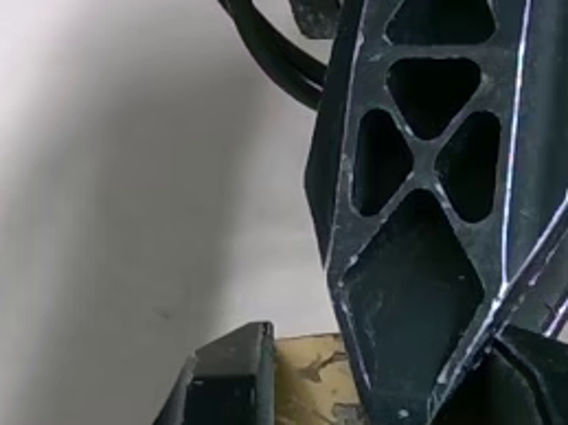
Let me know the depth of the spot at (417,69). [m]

0.093 m from the camera.

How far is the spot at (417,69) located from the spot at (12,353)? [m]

They're about 0.161 m apart.

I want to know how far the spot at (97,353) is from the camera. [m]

Somewhere near 0.228 m.

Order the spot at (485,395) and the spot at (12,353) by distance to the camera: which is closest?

The spot at (485,395), it seems.

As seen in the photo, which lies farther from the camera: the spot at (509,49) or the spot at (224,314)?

The spot at (224,314).

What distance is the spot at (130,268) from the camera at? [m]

Looks like 0.252 m.

